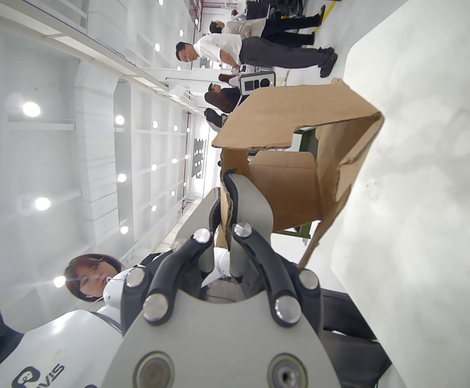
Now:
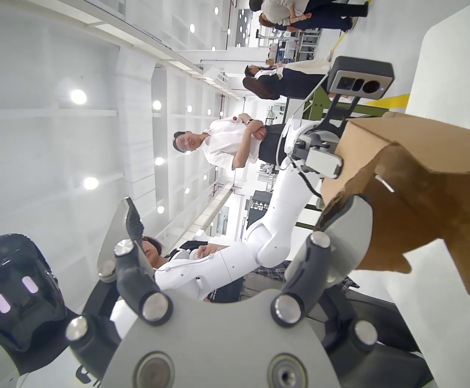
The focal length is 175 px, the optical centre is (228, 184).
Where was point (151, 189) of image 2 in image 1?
[113, 207]
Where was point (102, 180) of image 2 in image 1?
[55, 200]
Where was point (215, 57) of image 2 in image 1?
[181, 76]
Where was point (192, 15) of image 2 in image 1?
[158, 34]
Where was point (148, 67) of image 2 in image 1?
[110, 81]
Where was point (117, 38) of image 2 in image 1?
[78, 52]
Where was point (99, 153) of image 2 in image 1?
[53, 169]
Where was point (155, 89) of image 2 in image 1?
[118, 103]
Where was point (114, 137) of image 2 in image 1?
[71, 152]
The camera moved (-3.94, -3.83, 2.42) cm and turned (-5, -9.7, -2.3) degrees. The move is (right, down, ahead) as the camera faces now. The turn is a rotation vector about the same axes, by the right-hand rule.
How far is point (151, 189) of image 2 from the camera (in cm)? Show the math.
Same point in image 1: (113, 207)
Lens distortion: small
Without the rotation = (113, 207) rotated by (5, 9.7, 2.3) degrees = (152, 187)
Parallax in y = 187 − 189 = -2 px, too small to triangulate
Depth ≈ 504.3 cm
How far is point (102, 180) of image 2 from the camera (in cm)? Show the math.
Same point in image 1: (55, 200)
Lens distortion: too large to triangulate
Depth ≈ 407.9 cm
